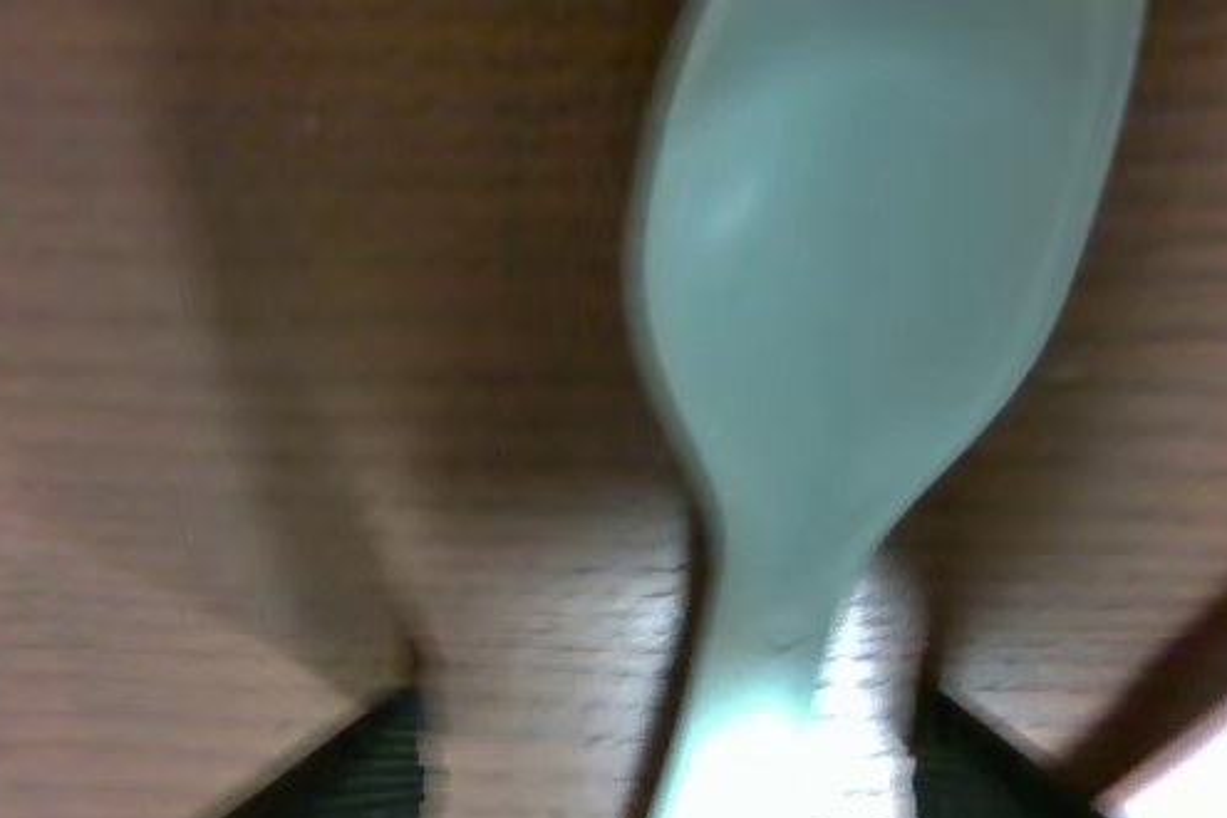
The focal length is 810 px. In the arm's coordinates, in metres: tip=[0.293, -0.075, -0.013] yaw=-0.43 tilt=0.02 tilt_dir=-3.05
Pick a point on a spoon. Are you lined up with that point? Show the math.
Spoon: pixel (876, 159)
Going straight down, the gripper lands at: (649, 728)
Offset right in the picture ≈ 0.017 m
Offset up in the picture ≈ 0.065 m
Picture right, in the arm's axes = (cos(yaw), sin(yaw)) = (cos(-0.43), sin(-0.43)) = (0.909, -0.417)
Picture up, in the arm's axes = (-sin(yaw), cos(yaw)) = (0.417, 0.909)
Move = offset right × picture right + offset up × picture up = 0.017 × (0.909, -0.417) + 0.065 × (0.417, 0.909) = (0.043, 0.052) m
Target = tip + move = (0.293, -0.075) + (0.043, 0.052) = (0.336, -0.023) m
Length of the move = √(0.043² + 0.052²) = 0.067 m
Lined up (within 0.02 m)? 0.067 ≥ 0.02, so no
